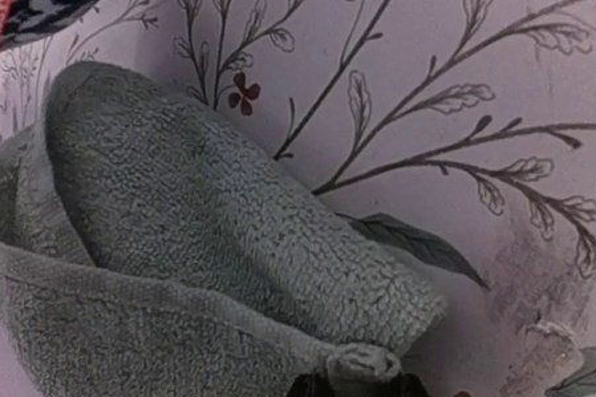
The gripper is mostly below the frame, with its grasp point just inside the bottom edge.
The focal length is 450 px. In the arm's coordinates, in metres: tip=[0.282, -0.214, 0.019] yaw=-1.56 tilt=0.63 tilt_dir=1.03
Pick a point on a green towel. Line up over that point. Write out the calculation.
Green towel: pixel (151, 206)
Going straight down, the gripper lands at: (356, 392)
Gap right in the image ≈ -0.052 m
Gap up in the image ≈ 0.040 m
Image right, in the arm's axes = (cos(yaw), sin(yaw)) = (cos(-1.56), sin(-1.56)) = (0.011, -1.000)
Image up, in the arm's axes = (-sin(yaw), cos(yaw)) = (1.000, 0.011)
Move = gap right * image right + gap up * image up = -0.052 * (0.011, -1.000) + 0.040 * (1.000, 0.011) = (0.039, 0.052) m
Goal = tip + move = (0.282, -0.214) + (0.039, 0.052) = (0.321, -0.162) m
Length of the move = sqrt(0.039^2 + 0.052^2) = 0.065 m
Lined up before moving (within 0.02 m)? 0.065 >= 0.02, so no
